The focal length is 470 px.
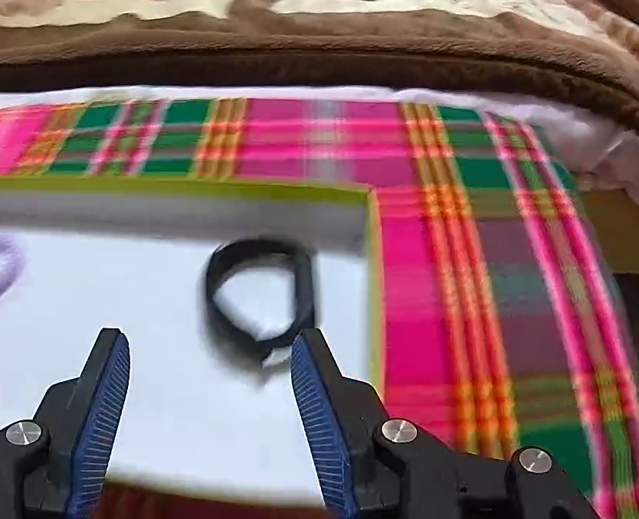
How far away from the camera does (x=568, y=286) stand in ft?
0.772

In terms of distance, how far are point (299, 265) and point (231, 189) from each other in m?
0.057

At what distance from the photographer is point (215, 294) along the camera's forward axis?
0.210m

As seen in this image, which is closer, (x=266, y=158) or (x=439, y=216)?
(x=439, y=216)

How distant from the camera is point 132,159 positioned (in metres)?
0.298

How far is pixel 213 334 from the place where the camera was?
0.691 feet

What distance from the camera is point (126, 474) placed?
0.449 feet

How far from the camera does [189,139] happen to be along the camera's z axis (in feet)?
1.026

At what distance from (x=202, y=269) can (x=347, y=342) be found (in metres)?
0.083

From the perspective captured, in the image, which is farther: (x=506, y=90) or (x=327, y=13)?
(x=327, y=13)

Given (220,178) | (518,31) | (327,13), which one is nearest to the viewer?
(220,178)

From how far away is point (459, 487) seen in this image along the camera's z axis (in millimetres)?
72

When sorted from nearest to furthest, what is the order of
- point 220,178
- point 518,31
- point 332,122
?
1. point 220,178
2. point 332,122
3. point 518,31

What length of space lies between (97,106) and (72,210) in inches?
5.73

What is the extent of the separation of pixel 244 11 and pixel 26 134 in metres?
0.416

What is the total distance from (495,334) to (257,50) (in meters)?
0.373

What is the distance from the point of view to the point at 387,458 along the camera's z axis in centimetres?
7.8

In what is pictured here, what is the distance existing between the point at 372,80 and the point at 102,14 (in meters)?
0.511

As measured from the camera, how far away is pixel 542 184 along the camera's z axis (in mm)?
288

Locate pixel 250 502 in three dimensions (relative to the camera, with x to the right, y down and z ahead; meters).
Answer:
(-0.021, 0.093, 0.161)

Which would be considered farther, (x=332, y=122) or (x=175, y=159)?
(x=332, y=122)

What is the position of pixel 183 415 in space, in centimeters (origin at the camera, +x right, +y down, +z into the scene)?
(-5.4, 6.6, 18.3)

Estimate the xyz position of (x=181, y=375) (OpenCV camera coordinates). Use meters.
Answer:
(-0.058, 0.052, 0.196)
